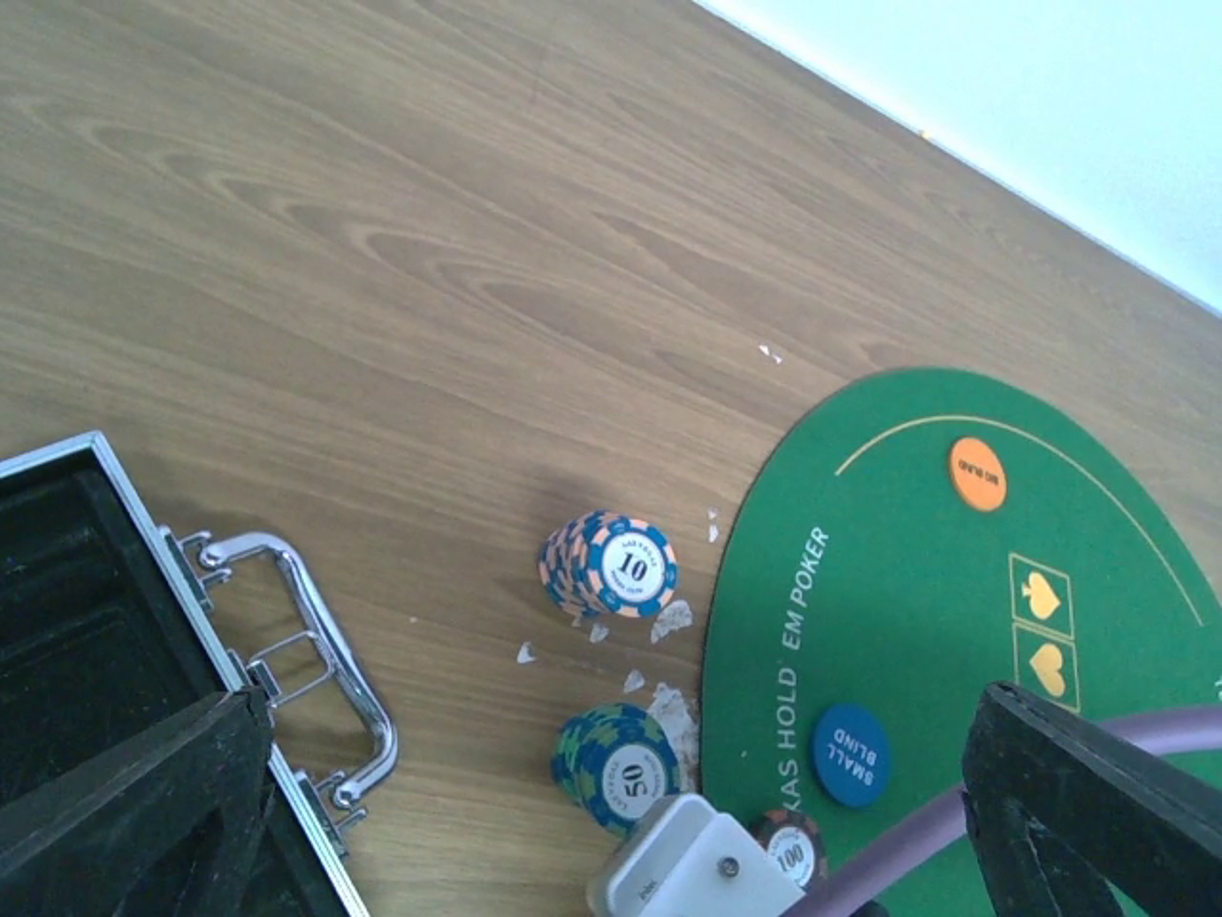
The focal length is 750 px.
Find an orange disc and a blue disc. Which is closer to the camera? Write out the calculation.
Orange disc: pixel (976, 470), depth ≈ 48.3 cm
Blue disc: pixel (850, 751), depth ≈ 37.0 cm
Depths: 37.0 < 48.3
Closer to the camera: blue disc
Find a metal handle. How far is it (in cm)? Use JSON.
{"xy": [316, 640], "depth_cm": 28.1}
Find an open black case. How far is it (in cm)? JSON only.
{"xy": [96, 631], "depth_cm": 24.8}
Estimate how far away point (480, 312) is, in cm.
36.5
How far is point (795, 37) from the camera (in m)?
0.556
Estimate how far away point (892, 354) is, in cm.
48.9
